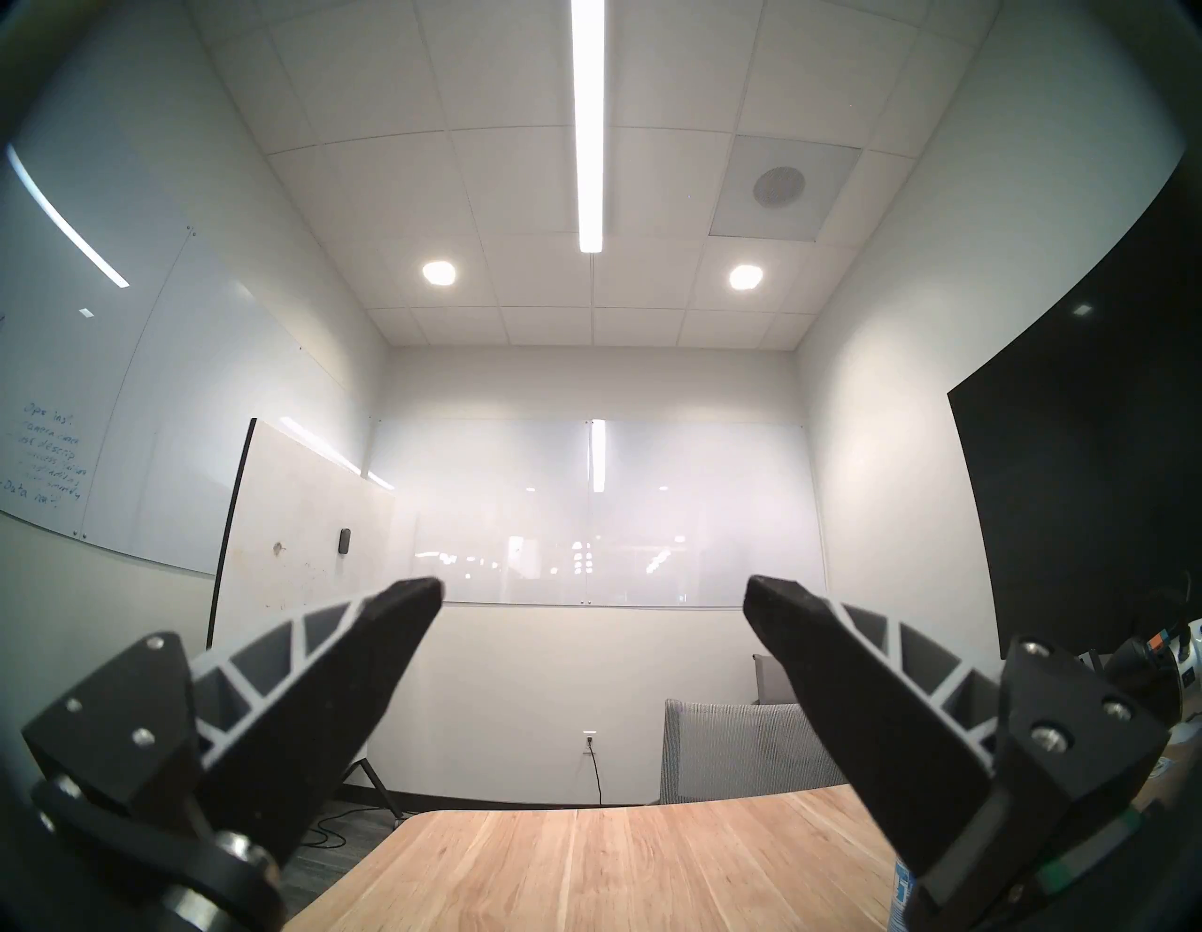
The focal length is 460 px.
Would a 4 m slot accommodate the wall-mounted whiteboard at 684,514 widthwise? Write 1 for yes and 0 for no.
1
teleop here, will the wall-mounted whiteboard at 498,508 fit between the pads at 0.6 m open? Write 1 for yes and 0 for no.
0
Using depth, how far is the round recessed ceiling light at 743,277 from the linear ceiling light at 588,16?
1.712 m
